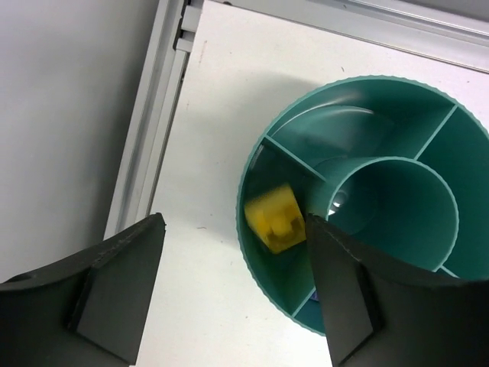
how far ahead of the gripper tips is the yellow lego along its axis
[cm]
2.1 cm.

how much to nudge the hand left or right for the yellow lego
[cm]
Right by 2.3 cm.

